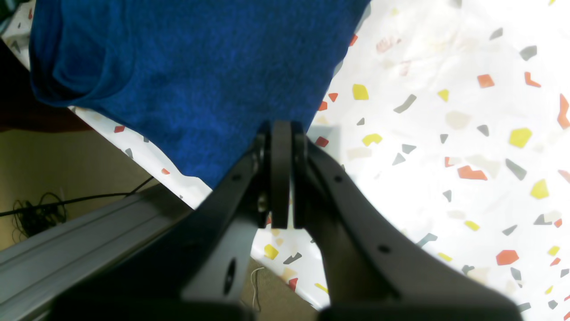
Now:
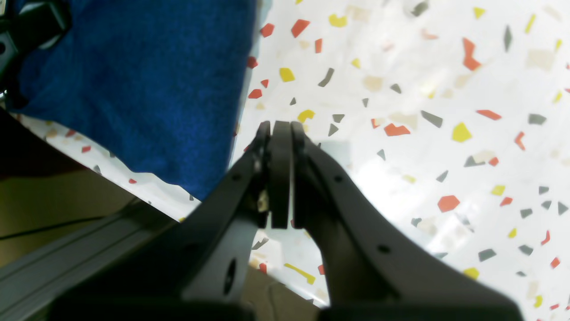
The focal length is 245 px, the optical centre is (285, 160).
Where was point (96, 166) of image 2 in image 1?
[128, 150]
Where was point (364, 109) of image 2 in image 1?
[440, 145]
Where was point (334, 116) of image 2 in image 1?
[404, 145]
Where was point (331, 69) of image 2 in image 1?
[413, 96]
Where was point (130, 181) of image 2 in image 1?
[162, 171]
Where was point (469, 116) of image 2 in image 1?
[551, 174]
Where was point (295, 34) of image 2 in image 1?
[379, 51]
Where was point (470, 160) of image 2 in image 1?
[540, 219]
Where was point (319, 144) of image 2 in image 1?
[380, 171]
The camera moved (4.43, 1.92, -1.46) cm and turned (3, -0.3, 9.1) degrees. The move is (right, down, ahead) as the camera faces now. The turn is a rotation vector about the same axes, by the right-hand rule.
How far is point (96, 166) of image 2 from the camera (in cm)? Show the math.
Match in image 1: (128, 150)
Lens distortion: small
With the camera's turn undone = (128, 150) rotated by (-3, 0.3, -9.1) degrees = (131, 188)
Parallax in x = 131 - 96 = 35 px
Pixels from centre = 131 - 285 = -154 px
Depth = (focal length * move right - pixels from centre * move ahead) / parallax = (245 * 4.43 - (-154) * (-1.46)) / 35 = (1085.35 - 224.84) / 35 = 860.51 / 35 = 24.6 cm
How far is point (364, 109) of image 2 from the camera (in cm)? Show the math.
Match in image 1: (440, 145)
Lens distortion: small
With the camera's turn undone = (440, 145) rotated by (-3, 0.3, -9.1) degrees = (438, 133)
Parallax in x = 438 - 364 = 74 px
Pixels from centre = 438 - 285 = 153 px
Depth = (focal length * move right - pixels from centre * move ahead) / parallax = (245 * 4.43 - 153 * (-1.46)) / 74 = (1085.35 - (-223.38)) / 74 = 1308.73 / 74 = 17.7 cm
